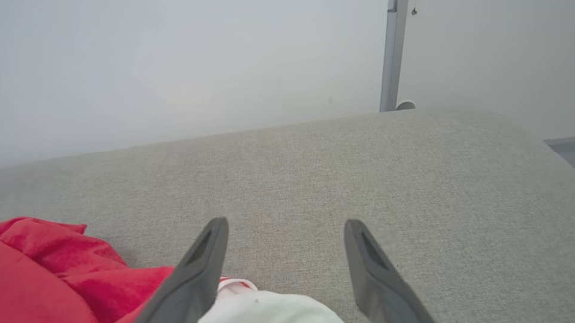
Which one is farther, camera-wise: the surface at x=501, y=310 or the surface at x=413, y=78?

Farther: the surface at x=413, y=78

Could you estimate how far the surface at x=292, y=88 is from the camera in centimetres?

I'd say 58.3 centimeters.

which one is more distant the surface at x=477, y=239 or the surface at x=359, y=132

That would be the surface at x=359, y=132.

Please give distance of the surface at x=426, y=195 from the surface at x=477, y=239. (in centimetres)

Estimated: 6.1 centimeters.

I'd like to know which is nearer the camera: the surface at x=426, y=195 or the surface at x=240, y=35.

That would be the surface at x=426, y=195.

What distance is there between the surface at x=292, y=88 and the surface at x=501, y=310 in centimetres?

Best guess: 47.3 centimeters.

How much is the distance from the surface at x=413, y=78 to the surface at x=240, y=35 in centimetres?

I'd say 38.3 centimeters.

